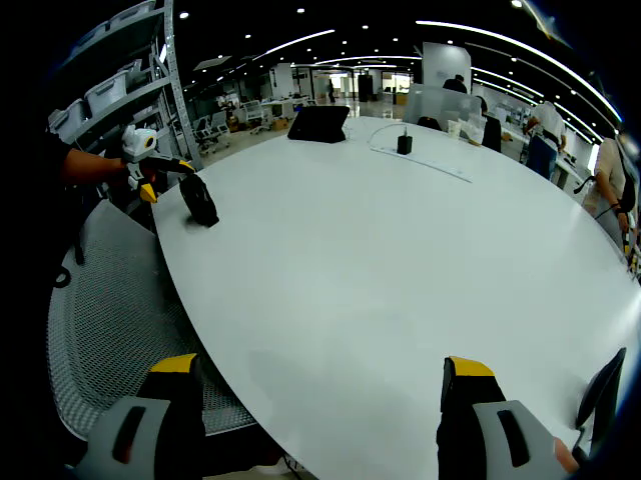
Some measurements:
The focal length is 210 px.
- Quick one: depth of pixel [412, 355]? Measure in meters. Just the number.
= 0.167
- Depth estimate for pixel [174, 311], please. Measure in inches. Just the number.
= 9.2
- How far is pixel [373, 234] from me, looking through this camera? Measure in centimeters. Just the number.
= 28.9
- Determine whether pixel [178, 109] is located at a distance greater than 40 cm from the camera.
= Yes.
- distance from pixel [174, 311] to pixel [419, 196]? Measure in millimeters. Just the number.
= 443
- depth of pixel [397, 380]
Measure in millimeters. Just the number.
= 153
